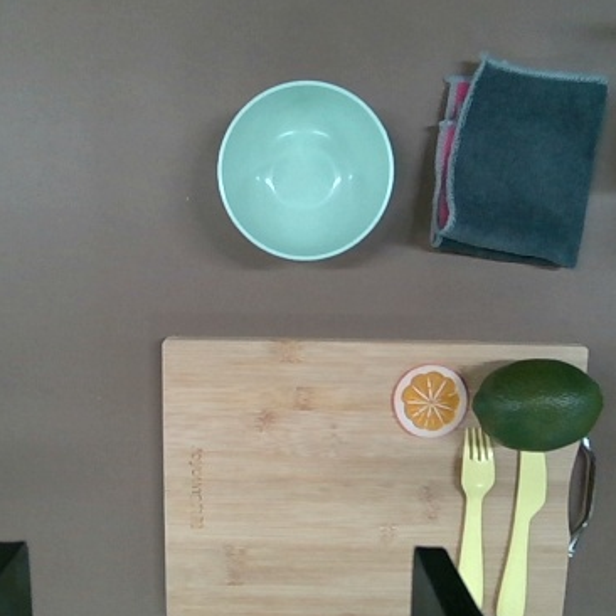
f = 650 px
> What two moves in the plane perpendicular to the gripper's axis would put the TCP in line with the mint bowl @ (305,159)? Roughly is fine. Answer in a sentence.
To line the gripper up with the mint bowl @ (305,159) in its own frame, it should move 40 millimetres right and 145 millimetres up.
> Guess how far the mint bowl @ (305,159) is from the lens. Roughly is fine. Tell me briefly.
480 millimetres from the camera.
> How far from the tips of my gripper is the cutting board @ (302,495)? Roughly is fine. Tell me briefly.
Looks like 368 millimetres.
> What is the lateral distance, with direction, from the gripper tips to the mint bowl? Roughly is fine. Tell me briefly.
Maybe 40 millimetres right.
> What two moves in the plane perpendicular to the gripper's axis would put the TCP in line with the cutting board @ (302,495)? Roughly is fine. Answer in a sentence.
It's 40 millimetres right and 117 millimetres down in the gripper's frame.
